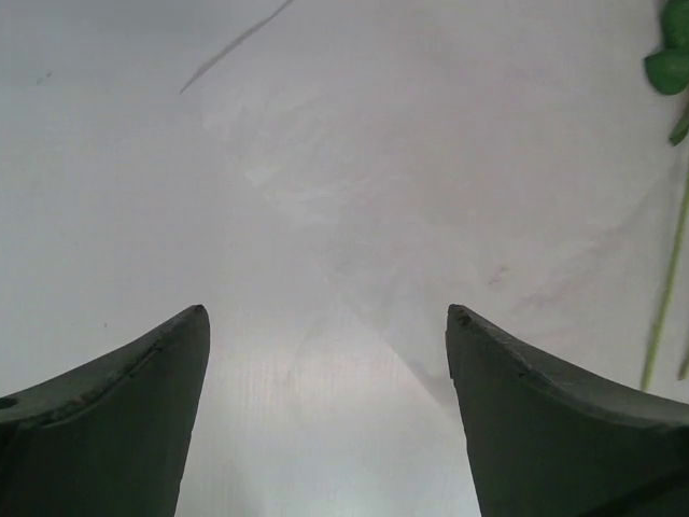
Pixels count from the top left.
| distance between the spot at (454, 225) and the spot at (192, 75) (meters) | 0.186 |
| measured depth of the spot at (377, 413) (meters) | 0.327 |
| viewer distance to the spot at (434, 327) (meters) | 0.327 |
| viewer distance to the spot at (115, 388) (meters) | 0.082 |
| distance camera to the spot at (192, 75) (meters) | 0.238 |
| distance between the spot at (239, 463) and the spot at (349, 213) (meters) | 0.177 |
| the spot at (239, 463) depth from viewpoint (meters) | 0.298 |
